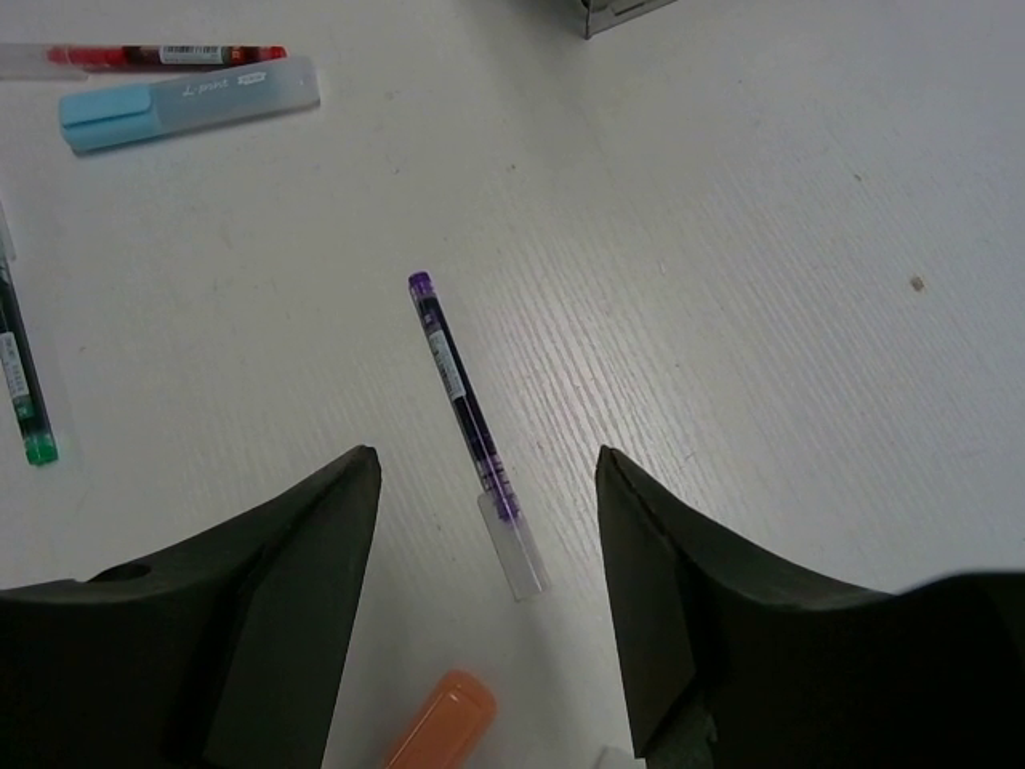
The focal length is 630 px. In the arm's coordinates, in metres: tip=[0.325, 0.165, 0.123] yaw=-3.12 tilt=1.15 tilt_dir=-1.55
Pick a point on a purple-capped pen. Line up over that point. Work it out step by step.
Purple-capped pen: at (500, 505)
Spot straight below the gripper: (495, 503)
Error right in the image ≈ 0.002 m
Error up in the image ≈ -0.001 m
Image right, in the arm's axes = (cos(yaw), sin(yaw)) = (cos(-3.12), sin(-3.12)) = (-1.000, -0.022)
Image up, in the arm's axes = (-sin(yaw), cos(yaw)) = (0.022, -1.000)
Move = error right * image right + error up * image up = 0.002 * (-1.000, -0.022) + (-0.001) * (0.022, -1.000) = (-0.002, 0.001) m
New position = tip + move = (0.325, 0.165) + (-0.002, 0.001) = (0.323, 0.166) m
Length of the move = sqrt((-0.002)^2 + 0.001^2) = 0.002 m
Lined up before the move (within 0.02 m)? 0.002 < 0.02, so yes
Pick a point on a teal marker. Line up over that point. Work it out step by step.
Teal marker: at (16, 356)
Spot straight below the gripper: (495, 503)
Error right in the image ≈ -0.205 m
Error up in the image ≈ 0.059 m
Image right, in the arm's axes = (cos(yaw), sin(yaw)) = (cos(-3.12), sin(-3.12)) = (-1.000, -0.022)
Image up, in the arm's axes = (-sin(yaw), cos(yaw)) = (0.022, -1.000)
Move = error right * image right + error up * image up = -0.205 * (-1.000, -0.022) + 0.059 * (0.022, -1.000) = (0.206, -0.054) m
New position = tip + move = (0.325, 0.165) + (0.206, -0.054) = (0.531, 0.111) m
Length of the move = sqrt(0.206^2 + (-0.054)^2) = 0.213 m
Lined up before the move (within 0.02 m)? 0.213 >= 0.02, so no
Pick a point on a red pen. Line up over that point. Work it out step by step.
Red pen: at (112, 56)
Spot straight below the gripper: (495, 503)
Error right in the image ≈ -0.188 m
Error up in the image ≈ 0.209 m
Image right, in the arm's axes = (cos(yaw), sin(yaw)) = (cos(-3.12), sin(-3.12)) = (-1.000, -0.022)
Image up, in the arm's axes = (-sin(yaw), cos(yaw)) = (0.022, -1.000)
Move = error right * image right + error up * image up = -0.188 * (-1.000, -0.022) + 0.209 * (0.022, -1.000) = (0.193, -0.205) m
New position = tip + move = (0.325, 0.165) + (0.193, -0.205) = (0.518, -0.040) m
Length of the move = sqrt(0.193^2 + (-0.205)^2) = 0.282 m
Lined up before the move (within 0.02 m)? 0.282 >= 0.02, so no
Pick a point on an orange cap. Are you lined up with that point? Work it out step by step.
Orange cap: at (454, 720)
Spot straight below the gripper: (495, 503)
Error right in the image ≈ -0.014 m
Error up in the image ≈ -0.079 m
Image right, in the arm's axes = (cos(yaw), sin(yaw)) = (cos(-3.12), sin(-3.12)) = (-1.000, -0.022)
Image up, in the arm's axes = (-sin(yaw), cos(yaw)) = (0.022, -1.000)
Move = error right * image right + error up * image up = -0.014 * (-1.000, -0.022) + (-0.079) * (0.022, -1.000) = (0.012, 0.079) m
New position = tip + move = (0.325, 0.165) + (0.012, 0.079) = (0.337, 0.244) m
Length of the move = sqrt(0.012^2 + 0.079^2) = 0.080 m
Lined up (within 0.02 m)? 0.080 >= 0.02, so no
